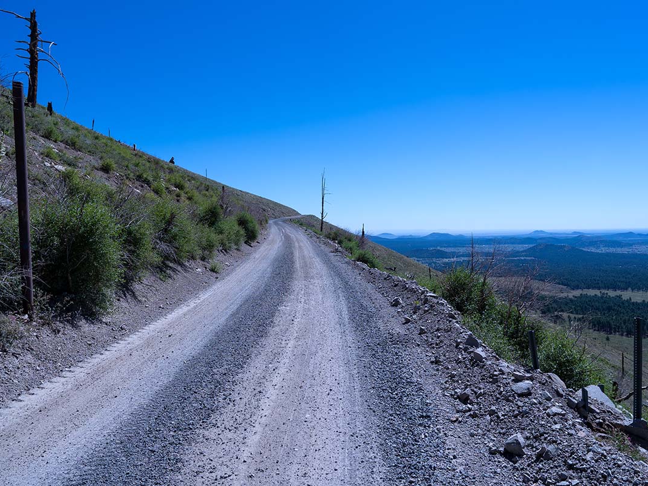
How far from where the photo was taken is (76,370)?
18.9 ft

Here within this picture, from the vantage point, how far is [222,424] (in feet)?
14.4

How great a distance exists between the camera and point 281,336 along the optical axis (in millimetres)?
7987

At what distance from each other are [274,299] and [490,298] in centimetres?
709

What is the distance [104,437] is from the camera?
159 inches

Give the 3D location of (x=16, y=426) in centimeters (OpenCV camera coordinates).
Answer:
(-359, 214, 414)

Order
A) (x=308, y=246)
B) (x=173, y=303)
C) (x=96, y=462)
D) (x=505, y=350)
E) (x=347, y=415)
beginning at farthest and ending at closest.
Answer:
(x=308, y=246) > (x=173, y=303) > (x=505, y=350) > (x=347, y=415) > (x=96, y=462)

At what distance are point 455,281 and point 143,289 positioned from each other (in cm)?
994

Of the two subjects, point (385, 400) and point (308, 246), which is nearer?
point (385, 400)

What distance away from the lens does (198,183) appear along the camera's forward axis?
115 feet

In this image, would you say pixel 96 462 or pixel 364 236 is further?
pixel 364 236

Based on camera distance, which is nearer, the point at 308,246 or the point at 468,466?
the point at 468,466

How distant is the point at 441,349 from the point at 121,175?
19.2 m

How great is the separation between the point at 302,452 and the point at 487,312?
9.36m

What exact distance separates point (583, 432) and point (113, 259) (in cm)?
899

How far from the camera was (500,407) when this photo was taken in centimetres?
481

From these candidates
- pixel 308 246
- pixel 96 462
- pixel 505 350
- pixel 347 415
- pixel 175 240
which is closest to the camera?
pixel 96 462

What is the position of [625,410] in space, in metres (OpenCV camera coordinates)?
(6.45, 3.59, 7.79)

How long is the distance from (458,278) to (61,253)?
1123 cm

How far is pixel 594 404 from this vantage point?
17.8 ft

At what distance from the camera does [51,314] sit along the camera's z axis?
22.2 ft

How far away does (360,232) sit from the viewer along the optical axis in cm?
3815

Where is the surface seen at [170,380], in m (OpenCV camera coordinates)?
(-2.42, 2.17, 5.62)
